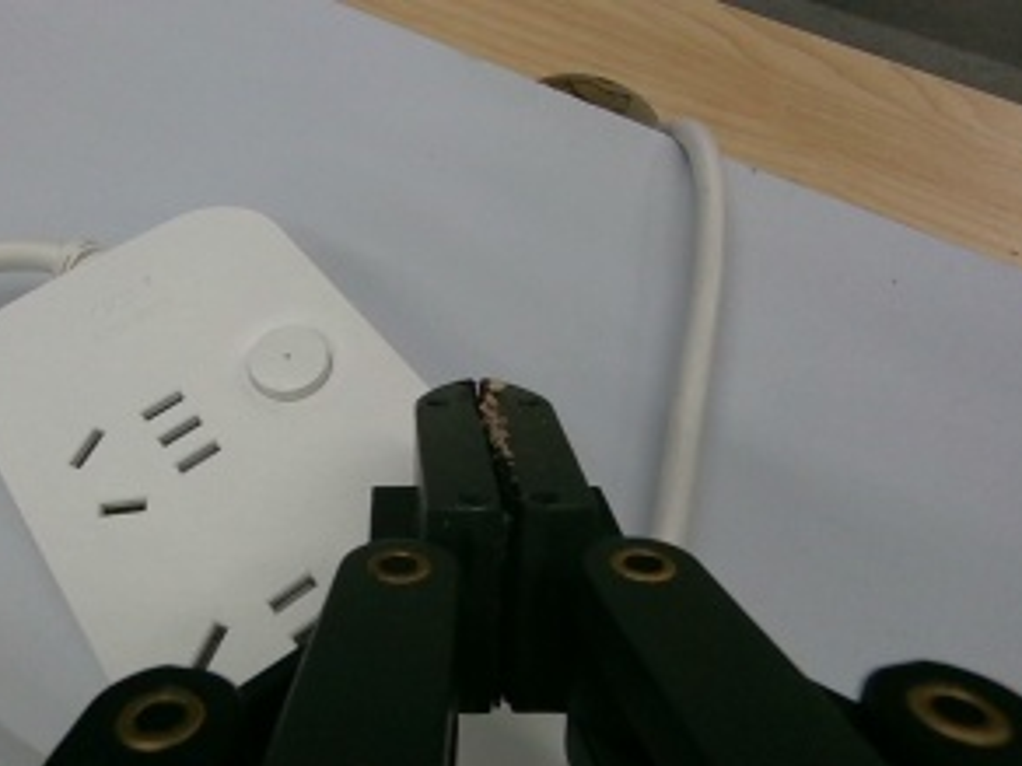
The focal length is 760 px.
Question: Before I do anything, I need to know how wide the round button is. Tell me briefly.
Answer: The breadth of the round button is about 1.4 cm.

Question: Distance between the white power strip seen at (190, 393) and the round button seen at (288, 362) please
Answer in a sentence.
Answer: The distance from the white power strip seen at (190, 393) to the round button seen at (288, 362) is 1.8 cm.

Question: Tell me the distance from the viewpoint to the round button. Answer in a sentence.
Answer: From where the picture was taken, the round button is about 13.3 cm away.

